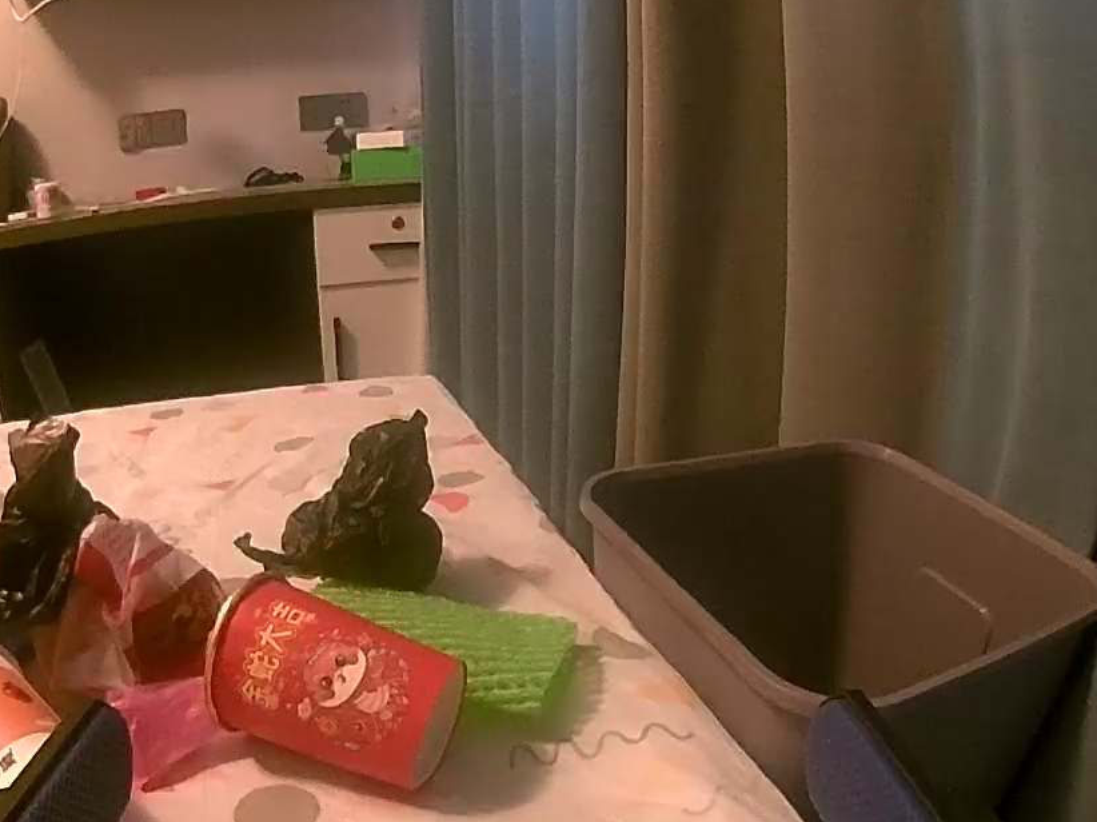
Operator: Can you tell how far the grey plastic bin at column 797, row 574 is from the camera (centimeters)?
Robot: 52.2 centimeters
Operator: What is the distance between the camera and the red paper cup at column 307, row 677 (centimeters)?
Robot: 27.9 centimeters
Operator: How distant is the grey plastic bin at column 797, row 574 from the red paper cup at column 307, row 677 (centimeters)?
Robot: 37.0 centimeters
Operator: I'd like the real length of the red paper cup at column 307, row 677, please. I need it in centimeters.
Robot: 9.1 centimeters
